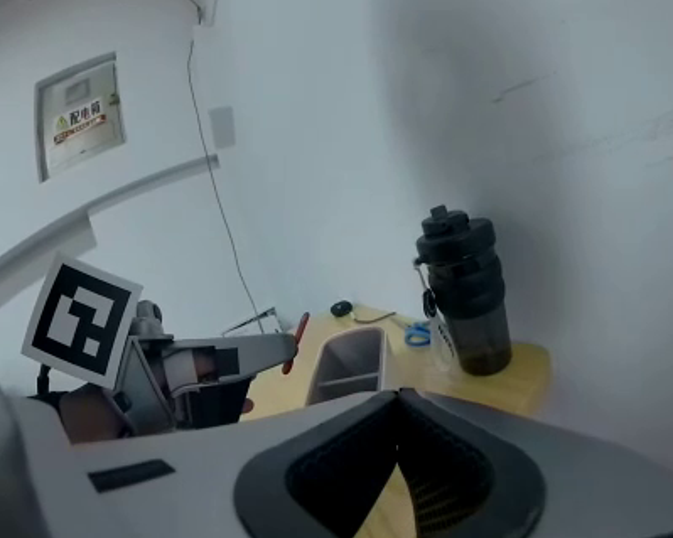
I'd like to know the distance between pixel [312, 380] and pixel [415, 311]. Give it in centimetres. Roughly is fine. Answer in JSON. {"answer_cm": 26}
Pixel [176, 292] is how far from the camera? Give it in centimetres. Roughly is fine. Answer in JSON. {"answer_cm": 117}
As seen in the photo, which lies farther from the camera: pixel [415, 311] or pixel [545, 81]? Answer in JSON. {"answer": "pixel [415, 311]"}
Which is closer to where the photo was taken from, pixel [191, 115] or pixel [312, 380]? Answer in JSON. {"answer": "pixel [312, 380]"}
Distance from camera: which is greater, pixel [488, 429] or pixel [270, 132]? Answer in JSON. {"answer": "pixel [270, 132]"}
